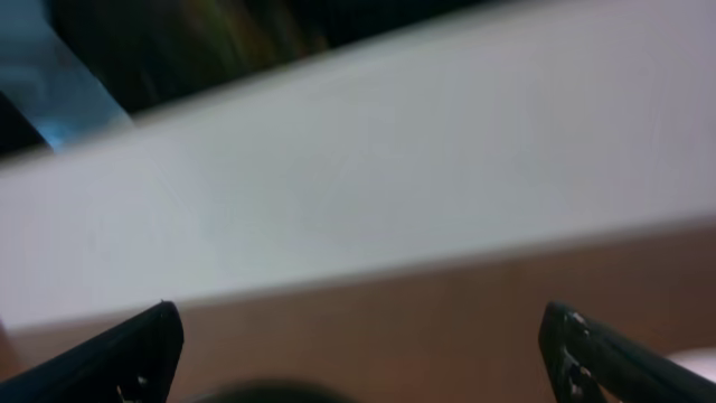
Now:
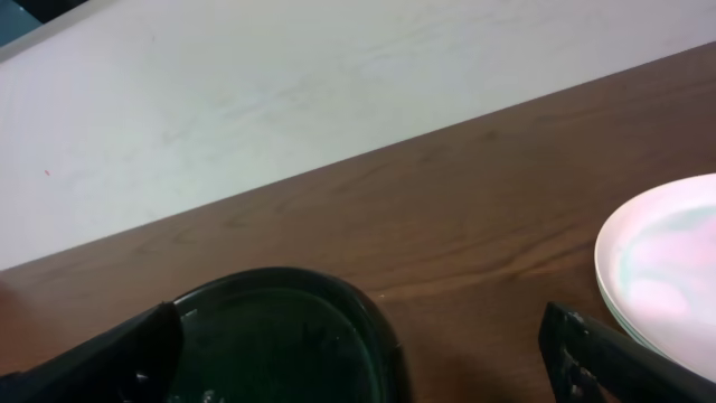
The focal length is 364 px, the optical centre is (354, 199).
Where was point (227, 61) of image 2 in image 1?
[281, 173]
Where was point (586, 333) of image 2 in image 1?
on the gripper
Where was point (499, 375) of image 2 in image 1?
out of view
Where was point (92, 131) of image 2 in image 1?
[146, 214]
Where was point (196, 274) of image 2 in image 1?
[213, 372]
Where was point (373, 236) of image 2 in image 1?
[395, 363]
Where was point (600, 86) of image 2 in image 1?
[619, 242]
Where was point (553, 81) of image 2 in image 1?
[574, 230]
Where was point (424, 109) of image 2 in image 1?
[452, 238]
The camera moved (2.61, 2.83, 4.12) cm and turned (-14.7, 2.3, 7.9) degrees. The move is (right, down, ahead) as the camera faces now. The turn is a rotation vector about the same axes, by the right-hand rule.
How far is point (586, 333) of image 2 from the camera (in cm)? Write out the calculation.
Same point in image 1: it moves with the camera, so can't triangulate
Estimated depth ≈ 7.6 cm
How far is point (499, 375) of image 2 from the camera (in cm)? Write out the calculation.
Same point in image 1: out of view, so can't triangulate
Estimated depth ≈ 23.5 cm
